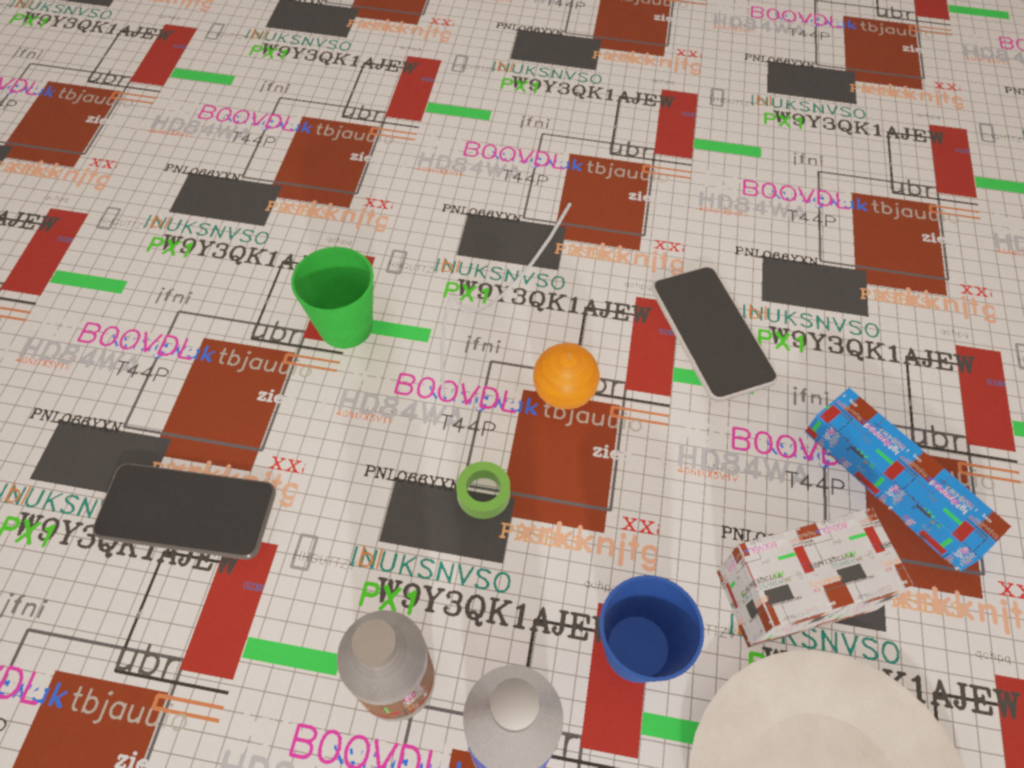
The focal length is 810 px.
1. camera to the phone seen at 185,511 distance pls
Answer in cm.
around 74.0 cm
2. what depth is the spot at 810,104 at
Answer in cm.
around 104.1 cm
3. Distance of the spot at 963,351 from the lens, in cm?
around 85.2 cm
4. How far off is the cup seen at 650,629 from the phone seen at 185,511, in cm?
around 43.2 cm
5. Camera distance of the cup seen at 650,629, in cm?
around 69.7 cm
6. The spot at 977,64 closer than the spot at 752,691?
no
